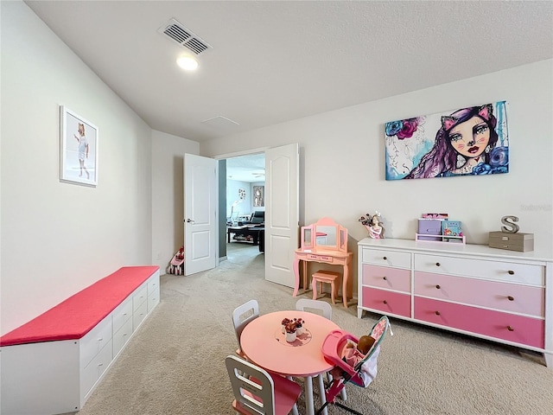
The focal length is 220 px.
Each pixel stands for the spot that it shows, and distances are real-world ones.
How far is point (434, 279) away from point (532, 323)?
68 cm

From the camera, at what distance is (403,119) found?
2.70 metres

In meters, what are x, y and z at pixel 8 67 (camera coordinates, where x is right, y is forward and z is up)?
(-1.68, 1.40, 0.87)

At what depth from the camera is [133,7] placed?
4.97 ft

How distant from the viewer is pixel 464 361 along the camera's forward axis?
5.92ft

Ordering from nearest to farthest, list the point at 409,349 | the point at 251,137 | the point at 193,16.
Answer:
1. the point at 193,16
2. the point at 409,349
3. the point at 251,137

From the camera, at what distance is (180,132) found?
4.18m

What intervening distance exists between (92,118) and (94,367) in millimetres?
2225

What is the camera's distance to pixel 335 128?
3.18 meters

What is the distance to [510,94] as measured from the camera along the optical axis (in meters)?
2.19

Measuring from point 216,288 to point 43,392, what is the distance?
214cm

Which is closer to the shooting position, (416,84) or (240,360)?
(240,360)

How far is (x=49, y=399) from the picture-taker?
136 centimetres

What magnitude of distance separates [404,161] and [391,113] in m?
0.63

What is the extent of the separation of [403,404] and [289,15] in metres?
2.72

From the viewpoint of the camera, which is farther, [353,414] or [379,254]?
[379,254]

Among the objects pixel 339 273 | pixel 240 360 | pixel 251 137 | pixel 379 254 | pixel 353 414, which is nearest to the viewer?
pixel 240 360

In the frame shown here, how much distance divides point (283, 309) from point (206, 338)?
3.24 feet

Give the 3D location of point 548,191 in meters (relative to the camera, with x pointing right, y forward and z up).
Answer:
(2.50, 2.06, 0.15)

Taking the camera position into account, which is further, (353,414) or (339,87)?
(339,87)

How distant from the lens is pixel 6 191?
54.9 inches

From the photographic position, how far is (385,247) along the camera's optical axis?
235 cm

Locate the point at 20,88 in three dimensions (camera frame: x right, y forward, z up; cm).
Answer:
(-170, 148, 79)
